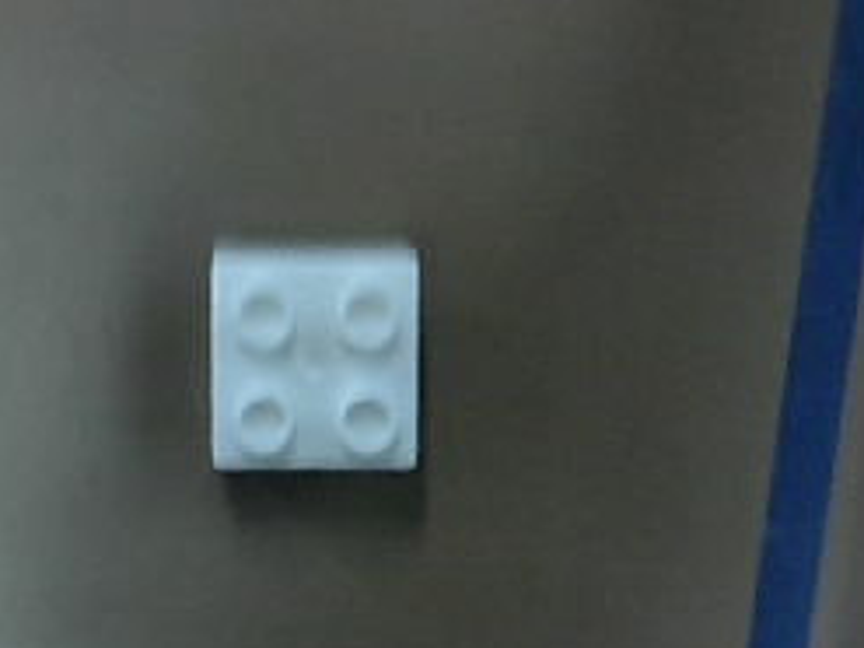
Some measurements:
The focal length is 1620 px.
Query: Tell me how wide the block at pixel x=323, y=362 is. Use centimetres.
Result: 3.3 centimetres
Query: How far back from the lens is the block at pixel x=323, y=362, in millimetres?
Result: 258 millimetres
